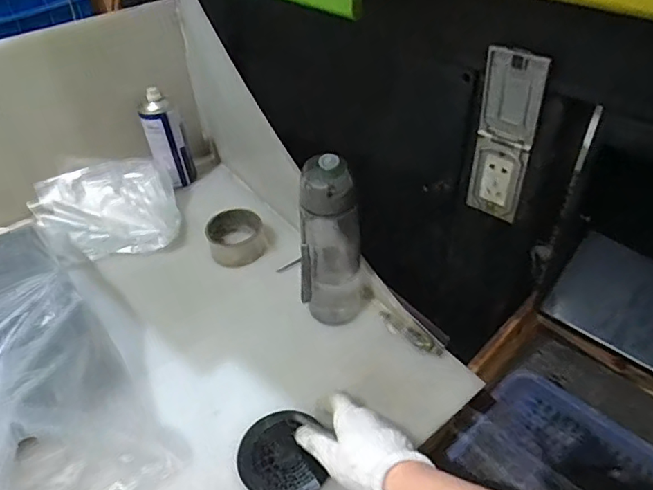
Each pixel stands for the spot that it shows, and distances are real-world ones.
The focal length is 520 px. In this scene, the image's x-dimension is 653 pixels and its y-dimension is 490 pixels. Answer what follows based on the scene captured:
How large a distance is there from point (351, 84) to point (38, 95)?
1.613 feet

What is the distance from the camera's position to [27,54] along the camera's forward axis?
30.90 inches

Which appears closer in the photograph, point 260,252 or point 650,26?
point 650,26

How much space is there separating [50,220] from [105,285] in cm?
13.4

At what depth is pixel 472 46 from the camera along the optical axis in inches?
22.98

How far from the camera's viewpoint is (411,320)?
0.696 m

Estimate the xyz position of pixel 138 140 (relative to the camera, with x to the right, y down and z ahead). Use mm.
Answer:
(-333, -185, 918)

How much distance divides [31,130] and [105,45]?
0.180m

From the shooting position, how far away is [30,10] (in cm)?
203.3

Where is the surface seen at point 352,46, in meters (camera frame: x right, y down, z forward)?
(0.037, -0.279, 0.724)

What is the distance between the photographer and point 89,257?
2.686 feet

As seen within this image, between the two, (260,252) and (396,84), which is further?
(260,252)

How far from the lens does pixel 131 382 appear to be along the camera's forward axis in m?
0.637

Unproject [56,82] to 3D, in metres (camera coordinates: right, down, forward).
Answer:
(-0.426, -0.257, 0.821)

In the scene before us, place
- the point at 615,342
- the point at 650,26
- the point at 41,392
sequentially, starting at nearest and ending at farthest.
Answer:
the point at 650,26 < the point at 41,392 < the point at 615,342

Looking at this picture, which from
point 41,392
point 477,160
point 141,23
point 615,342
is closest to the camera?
point 41,392

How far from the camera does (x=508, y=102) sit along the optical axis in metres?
0.594

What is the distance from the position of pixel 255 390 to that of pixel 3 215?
538 mm

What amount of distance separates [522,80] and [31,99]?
723mm

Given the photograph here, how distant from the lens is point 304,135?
2.858 feet

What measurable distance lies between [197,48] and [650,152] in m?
0.668

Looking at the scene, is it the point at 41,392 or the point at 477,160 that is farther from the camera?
the point at 477,160

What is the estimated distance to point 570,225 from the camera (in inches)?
29.02
